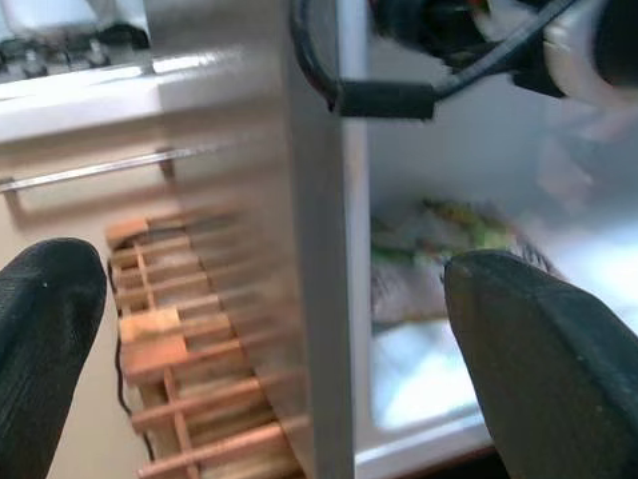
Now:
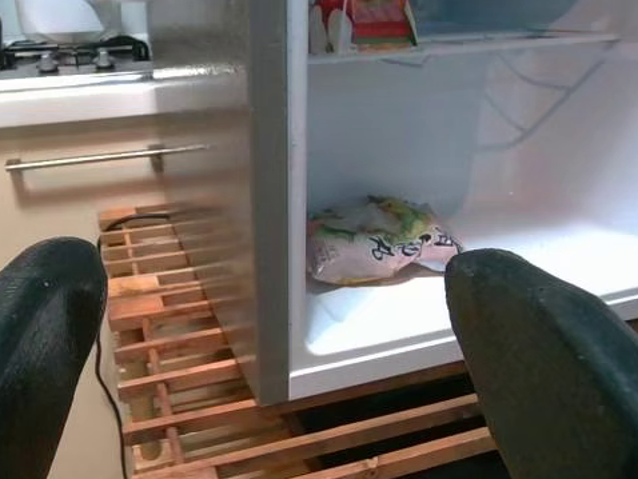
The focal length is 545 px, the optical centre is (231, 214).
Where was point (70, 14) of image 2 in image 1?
[58, 4]
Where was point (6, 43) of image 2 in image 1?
out of view
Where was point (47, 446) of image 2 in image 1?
on the gripper
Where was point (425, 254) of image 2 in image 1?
hidden
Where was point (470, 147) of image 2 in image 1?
[538, 129]
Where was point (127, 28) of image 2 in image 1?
[123, 15]
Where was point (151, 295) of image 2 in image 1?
[172, 337]
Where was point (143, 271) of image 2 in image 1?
[161, 304]
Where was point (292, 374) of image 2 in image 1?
[358, 456]
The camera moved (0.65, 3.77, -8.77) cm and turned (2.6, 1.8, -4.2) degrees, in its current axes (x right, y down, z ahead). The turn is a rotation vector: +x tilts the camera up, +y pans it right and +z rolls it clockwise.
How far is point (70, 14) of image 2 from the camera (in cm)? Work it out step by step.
Match in image 1: (58, 4)
Lens distortion: small
With the camera's turn undone = (58, 4) rotated by (-2.6, -1.8, 4.2) degrees = (57, 17)
Shift in x = 57 - 70 = -13 px
Pixels from centre = 57 - 231 = -174 px
Depth = (focal length * move right - pixels from centre * move ahead) / shift = (545 * 0.65 - (-174) * (-8.77)) / (-13) = (354.25 - 1525.98) / (-13) = -1171.73 / (-13) = 90.1 cm
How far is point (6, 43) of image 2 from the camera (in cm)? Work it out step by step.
Match in image 1: out of view, so can't triangulate
Estimated depth ~ 109.3 cm
